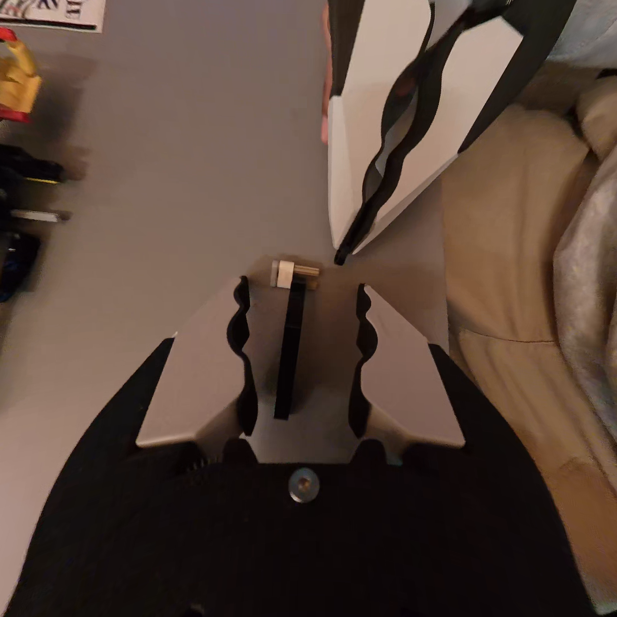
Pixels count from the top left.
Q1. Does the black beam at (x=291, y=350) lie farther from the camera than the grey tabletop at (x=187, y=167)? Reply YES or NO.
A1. NO

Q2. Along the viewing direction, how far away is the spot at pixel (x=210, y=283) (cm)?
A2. 15.2

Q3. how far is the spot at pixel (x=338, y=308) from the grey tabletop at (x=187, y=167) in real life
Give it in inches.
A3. 5.1

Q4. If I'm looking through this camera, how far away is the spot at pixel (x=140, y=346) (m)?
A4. 0.143

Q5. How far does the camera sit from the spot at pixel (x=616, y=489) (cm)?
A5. 17.7

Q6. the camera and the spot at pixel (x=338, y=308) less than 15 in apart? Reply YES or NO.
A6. YES

